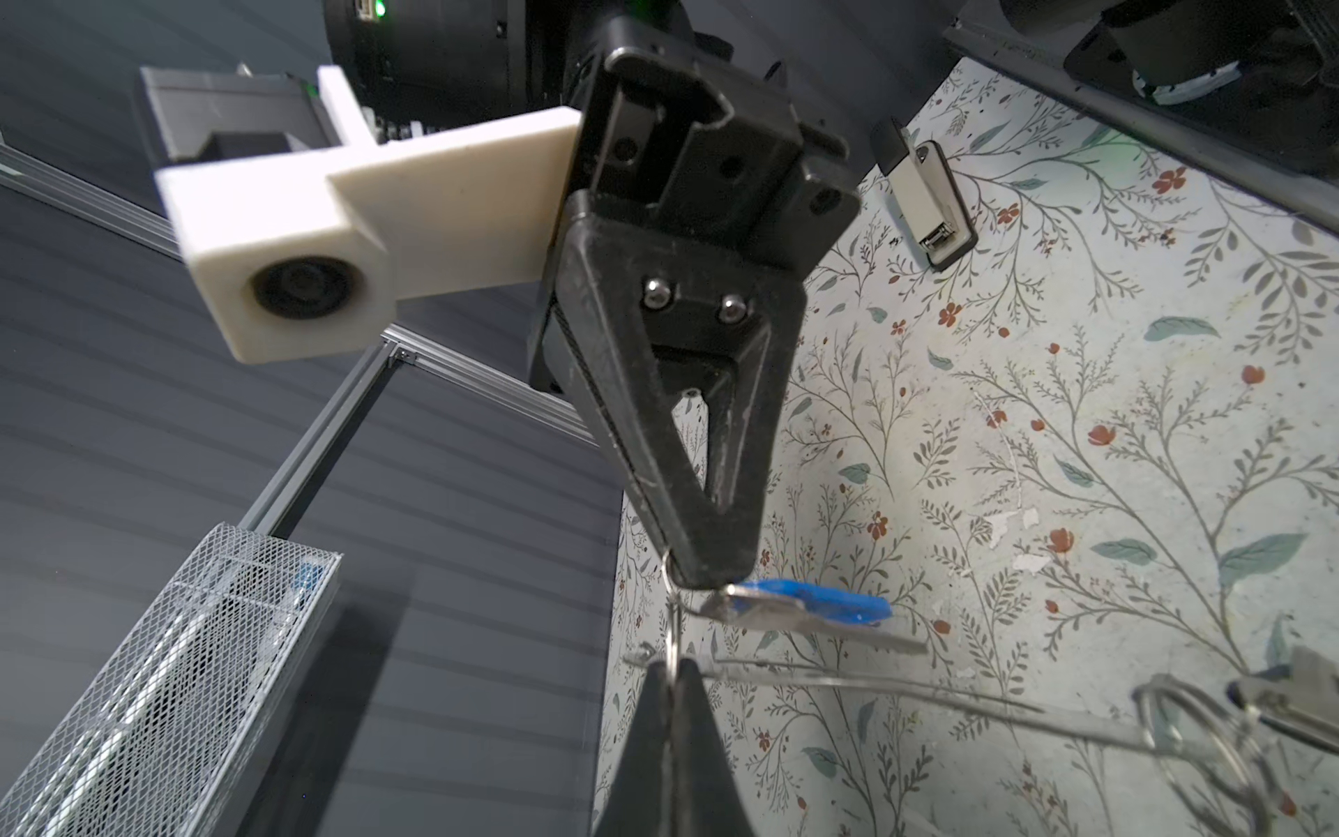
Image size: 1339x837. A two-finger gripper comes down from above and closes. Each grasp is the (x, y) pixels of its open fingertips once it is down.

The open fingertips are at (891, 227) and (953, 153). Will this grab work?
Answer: Yes

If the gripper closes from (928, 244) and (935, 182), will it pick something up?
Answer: No

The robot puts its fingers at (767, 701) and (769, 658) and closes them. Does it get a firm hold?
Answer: Yes

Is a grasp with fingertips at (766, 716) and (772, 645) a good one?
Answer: Yes

